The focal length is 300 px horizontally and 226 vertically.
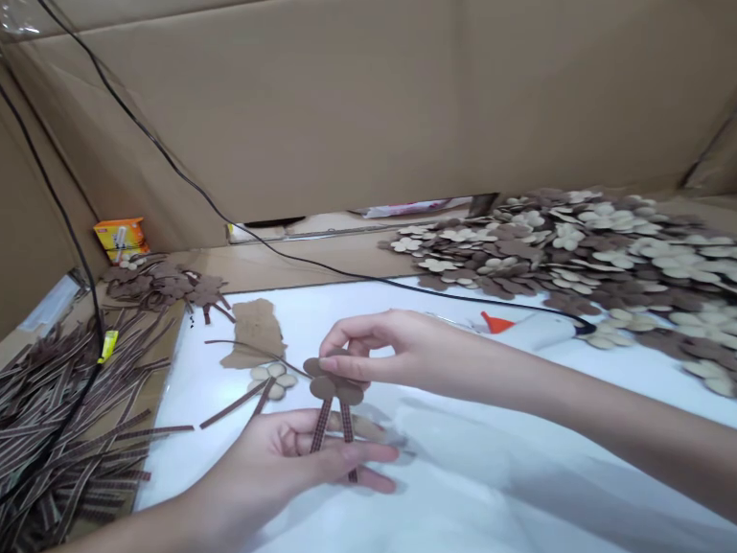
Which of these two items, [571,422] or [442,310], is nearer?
[571,422]

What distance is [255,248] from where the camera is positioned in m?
0.522

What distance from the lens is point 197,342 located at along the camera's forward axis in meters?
0.329

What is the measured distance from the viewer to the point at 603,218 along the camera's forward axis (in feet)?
1.765

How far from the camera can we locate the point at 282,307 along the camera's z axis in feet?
1.301

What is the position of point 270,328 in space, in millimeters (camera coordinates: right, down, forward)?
(-116, 85, 359)

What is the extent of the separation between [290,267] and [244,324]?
15.2cm

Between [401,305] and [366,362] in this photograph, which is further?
[401,305]

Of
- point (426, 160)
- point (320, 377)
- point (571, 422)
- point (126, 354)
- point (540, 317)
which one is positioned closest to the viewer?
point (571, 422)

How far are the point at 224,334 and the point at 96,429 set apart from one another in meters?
0.163

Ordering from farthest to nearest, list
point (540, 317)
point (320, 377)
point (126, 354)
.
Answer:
point (540, 317) > point (126, 354) > point (320, 377)

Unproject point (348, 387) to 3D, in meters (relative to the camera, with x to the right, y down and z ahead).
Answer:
(-0.017, 0.099, 0.228)

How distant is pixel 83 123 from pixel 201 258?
0.333 m

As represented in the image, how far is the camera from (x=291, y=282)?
444 mm

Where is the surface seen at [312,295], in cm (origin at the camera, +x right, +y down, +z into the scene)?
(-7.7, 3.6, 42.1)

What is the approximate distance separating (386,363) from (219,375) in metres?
0.191

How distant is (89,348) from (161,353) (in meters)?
0.093

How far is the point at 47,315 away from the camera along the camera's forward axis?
1.046ft

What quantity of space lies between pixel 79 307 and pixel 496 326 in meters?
0.540

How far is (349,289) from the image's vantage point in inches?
17.42

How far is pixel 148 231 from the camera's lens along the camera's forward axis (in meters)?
0.460

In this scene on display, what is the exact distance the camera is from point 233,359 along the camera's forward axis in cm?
31.6

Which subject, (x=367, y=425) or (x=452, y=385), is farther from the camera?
(x=367, y=425)
